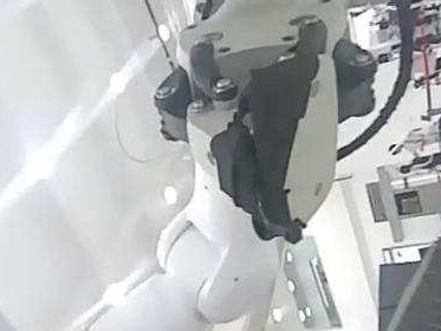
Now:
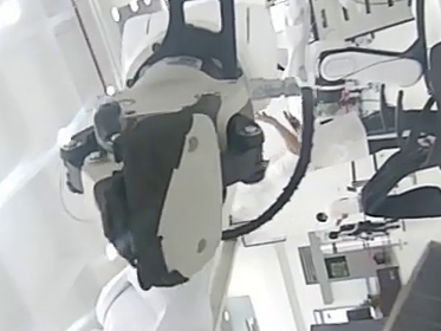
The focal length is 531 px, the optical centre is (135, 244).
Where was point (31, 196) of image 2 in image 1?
[89, 144]
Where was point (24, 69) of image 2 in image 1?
[74, 13]
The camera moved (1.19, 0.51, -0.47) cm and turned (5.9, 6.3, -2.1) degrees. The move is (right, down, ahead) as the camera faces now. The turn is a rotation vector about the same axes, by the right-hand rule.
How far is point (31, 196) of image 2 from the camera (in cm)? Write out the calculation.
Same point in image 1: (89, 144)
Lens distortion: small
With the camera's turn undone = (89, 144) rotated by (-5.9, -6.3, 2.1) degrees = (33, 196)
Parallax in x = 33 − 31 = 2 px, too small to triangulate
Depth by eye ≈ 614.5 cm
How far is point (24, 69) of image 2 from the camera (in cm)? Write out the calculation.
Same point in image 1: (74, 13)
Lens distortion: small
With the camera's turn undone = (74, 13) rotated by (-5.9, -6.3, 2.1) degrees = (25, 69)
Parallax in x = 25 − 24 = 1 px, too small to triangulate
Depth by eye ≈ 628.6 cm
